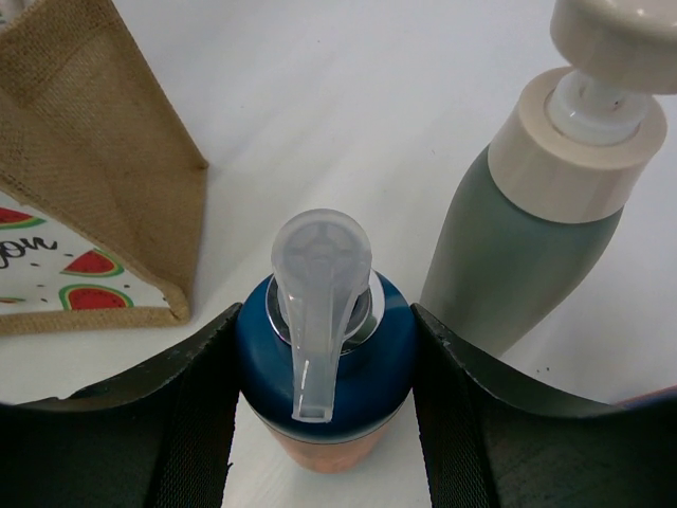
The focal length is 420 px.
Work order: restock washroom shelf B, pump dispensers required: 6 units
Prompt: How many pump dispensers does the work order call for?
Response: The work order calls for 6 units.

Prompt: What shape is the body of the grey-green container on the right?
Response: It is rounded, with smooth curved sides.

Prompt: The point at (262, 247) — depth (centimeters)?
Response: 29.5cm

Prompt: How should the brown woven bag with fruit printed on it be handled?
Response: Lift it gently from the top and keep it upright so that anything inside doesn't spill out.

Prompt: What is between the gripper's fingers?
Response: a blue and orange pump bottle

